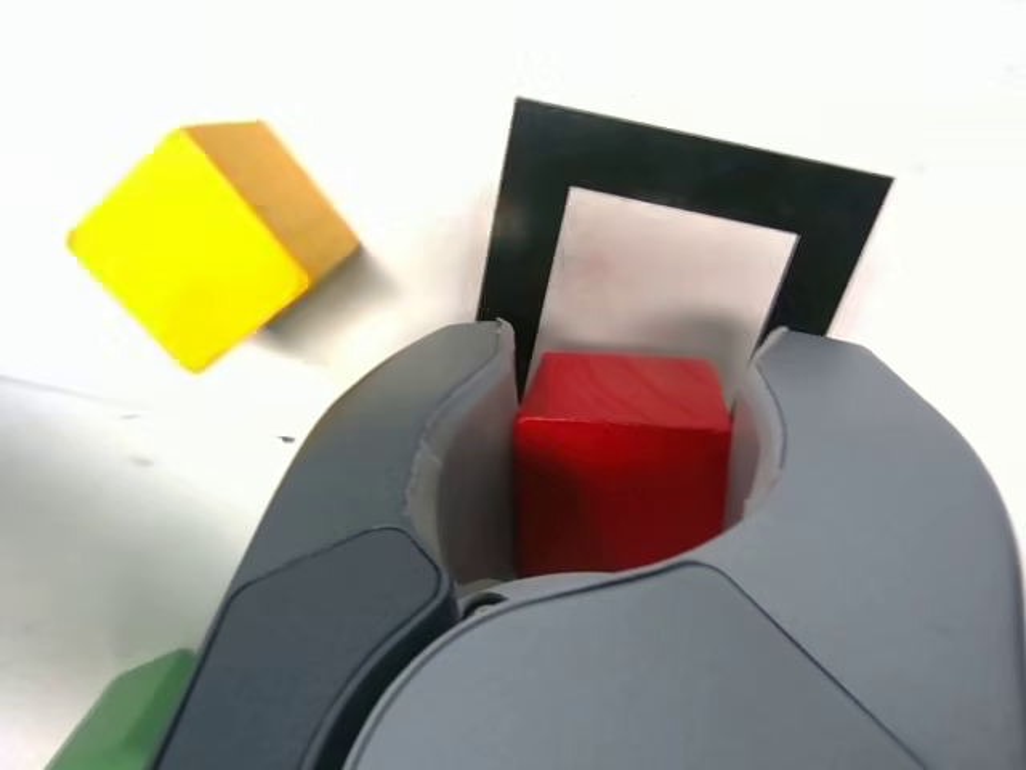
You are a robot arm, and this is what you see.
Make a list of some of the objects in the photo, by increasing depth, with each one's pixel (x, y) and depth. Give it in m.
yellow cube: [214, 233], 0.131 m
black square frame: [831, 210], 0.160 m
green block: [124, 729], 0.215 m

